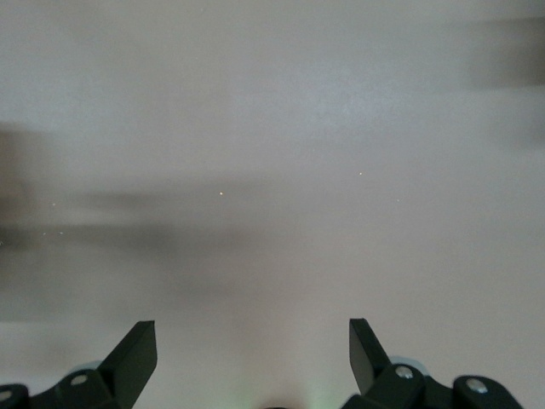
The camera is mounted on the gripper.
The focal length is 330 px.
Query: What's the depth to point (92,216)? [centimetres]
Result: 60.5
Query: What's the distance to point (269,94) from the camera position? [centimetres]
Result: 54.9
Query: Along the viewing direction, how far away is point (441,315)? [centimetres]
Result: 62.1
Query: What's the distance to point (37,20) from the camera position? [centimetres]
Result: 53.7
